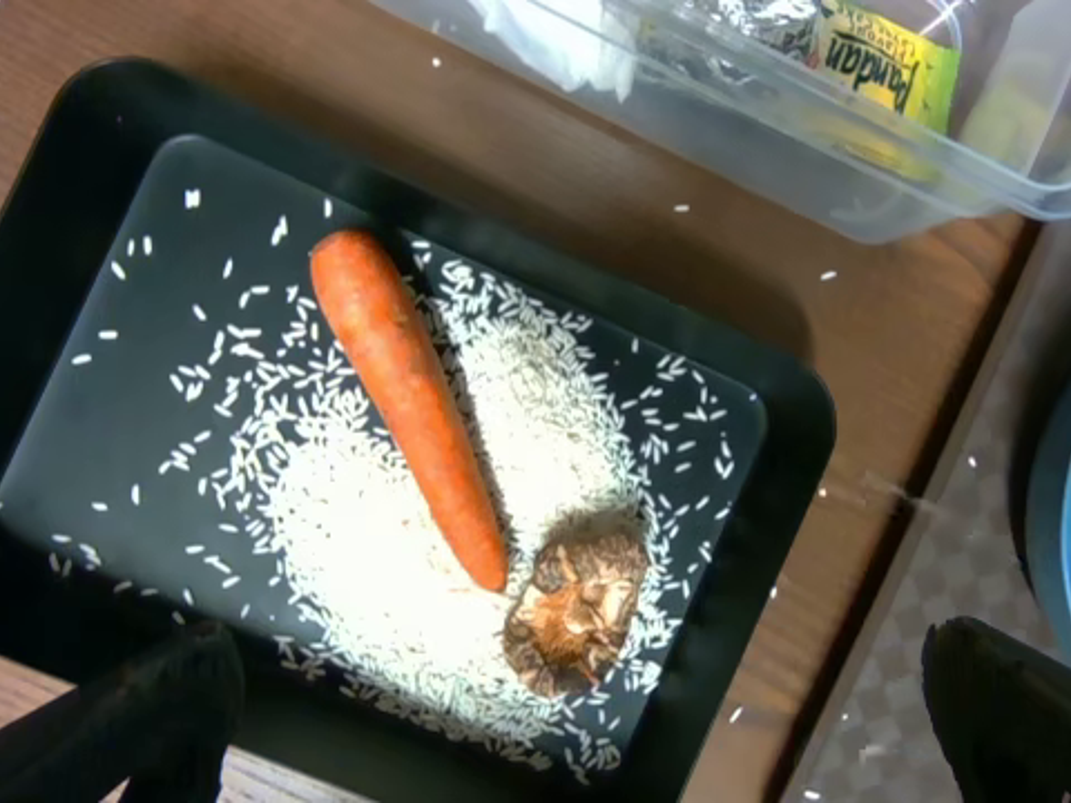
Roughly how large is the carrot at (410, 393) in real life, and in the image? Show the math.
Actual size ≈ 13.4 cm
Endpoints: (331, 235), (506, 584)
Size in pixels = sqrt((506 - 331)^2 + (584 - 235)^2) = 390 px
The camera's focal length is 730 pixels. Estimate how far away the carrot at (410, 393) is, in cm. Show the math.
Depth = focal length * actual size / size in pixels = 730 * 13.4 / 390 = 25.1 cm
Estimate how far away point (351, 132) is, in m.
0.27
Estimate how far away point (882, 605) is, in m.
0.28
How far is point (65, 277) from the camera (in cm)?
24.9
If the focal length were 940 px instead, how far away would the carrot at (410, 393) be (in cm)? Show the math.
Depth = focal length * actual size / size in pixels = 940 * 13.4 / 390 = 32.3 cm
